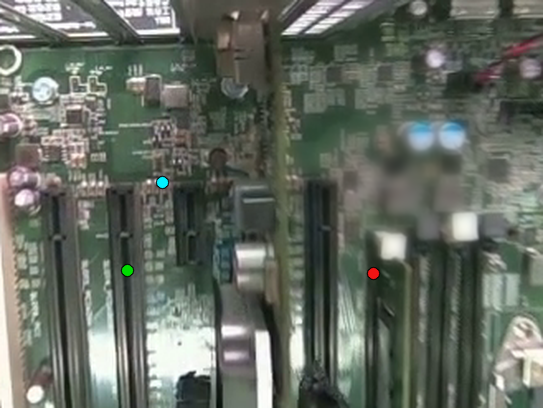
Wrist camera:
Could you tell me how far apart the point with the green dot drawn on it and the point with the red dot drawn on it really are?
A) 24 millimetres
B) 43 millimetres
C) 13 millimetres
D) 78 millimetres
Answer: D
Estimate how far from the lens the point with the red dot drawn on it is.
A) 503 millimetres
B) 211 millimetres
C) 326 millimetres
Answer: B
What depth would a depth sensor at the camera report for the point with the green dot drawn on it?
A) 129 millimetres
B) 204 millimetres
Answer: B
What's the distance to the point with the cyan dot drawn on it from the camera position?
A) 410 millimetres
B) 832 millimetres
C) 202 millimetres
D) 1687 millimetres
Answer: C
